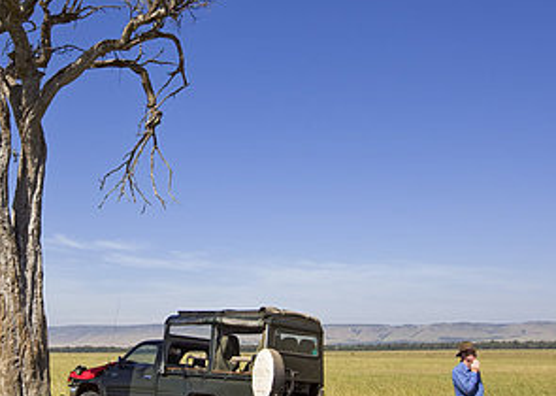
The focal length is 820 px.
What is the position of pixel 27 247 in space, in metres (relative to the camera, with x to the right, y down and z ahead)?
(-4.91, 0.98, 15.72)

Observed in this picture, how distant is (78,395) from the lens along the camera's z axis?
16908mm

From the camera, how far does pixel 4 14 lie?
1591cm

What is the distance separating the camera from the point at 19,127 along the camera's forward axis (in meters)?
16.1

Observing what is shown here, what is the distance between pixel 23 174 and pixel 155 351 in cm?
441

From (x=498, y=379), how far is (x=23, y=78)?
34665mm

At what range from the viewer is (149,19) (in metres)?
17.3

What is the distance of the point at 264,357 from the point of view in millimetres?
13989

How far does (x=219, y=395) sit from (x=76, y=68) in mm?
7259

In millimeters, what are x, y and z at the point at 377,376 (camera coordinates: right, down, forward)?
(5352, 9639, 46374)

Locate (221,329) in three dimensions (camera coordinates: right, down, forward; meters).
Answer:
(-1.05, 2.37, 15.10)

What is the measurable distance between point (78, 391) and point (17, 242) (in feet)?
11.4

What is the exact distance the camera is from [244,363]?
1561 cm

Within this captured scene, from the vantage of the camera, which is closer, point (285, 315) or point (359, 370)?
point (285, 315)

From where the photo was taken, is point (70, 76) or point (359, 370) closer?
point (70, 76)

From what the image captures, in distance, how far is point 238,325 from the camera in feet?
50.7

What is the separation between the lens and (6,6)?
15.8 metres

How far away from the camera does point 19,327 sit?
1534 cm

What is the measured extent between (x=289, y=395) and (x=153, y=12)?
8.37 metres

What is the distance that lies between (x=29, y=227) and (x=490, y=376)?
39.2 meters
